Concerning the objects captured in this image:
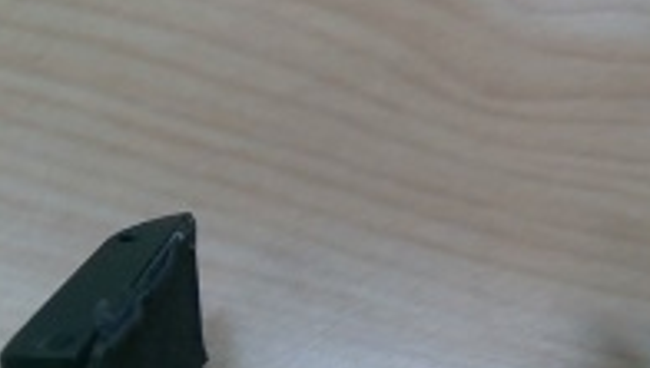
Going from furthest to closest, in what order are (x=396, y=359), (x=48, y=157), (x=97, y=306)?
1. (x=48, y=157)
2. (x=396, y=359)
3. (x=97, y=306)

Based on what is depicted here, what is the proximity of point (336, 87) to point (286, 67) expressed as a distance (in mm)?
11

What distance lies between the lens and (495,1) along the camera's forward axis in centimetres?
15.0

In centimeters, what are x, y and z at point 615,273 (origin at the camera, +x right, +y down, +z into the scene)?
(4.8, 1.5, 11.5)

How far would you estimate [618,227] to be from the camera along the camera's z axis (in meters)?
0.12

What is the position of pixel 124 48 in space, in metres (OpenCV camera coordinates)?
(-0.038, -0.026, 0.143)

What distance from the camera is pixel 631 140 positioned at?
13.0cm

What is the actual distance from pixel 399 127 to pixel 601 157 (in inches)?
1.47

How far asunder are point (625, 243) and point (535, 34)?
0.160 ft

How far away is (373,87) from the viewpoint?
13.7 centimetres

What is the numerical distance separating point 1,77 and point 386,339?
3.43 inches

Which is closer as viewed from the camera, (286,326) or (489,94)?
(286,326)

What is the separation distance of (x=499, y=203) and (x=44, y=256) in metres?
0.08

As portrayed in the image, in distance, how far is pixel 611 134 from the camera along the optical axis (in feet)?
0.43

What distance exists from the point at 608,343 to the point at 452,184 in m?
0.04

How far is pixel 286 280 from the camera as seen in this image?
116 millimetres

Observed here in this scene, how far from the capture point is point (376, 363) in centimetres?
10.8

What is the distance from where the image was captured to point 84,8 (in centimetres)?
14.9

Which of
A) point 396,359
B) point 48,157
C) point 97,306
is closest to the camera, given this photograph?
point 97,306

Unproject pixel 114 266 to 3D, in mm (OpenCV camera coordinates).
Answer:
(-23, 9, 79)

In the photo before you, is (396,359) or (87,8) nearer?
(396,359)

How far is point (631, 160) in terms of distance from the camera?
5.03 inches
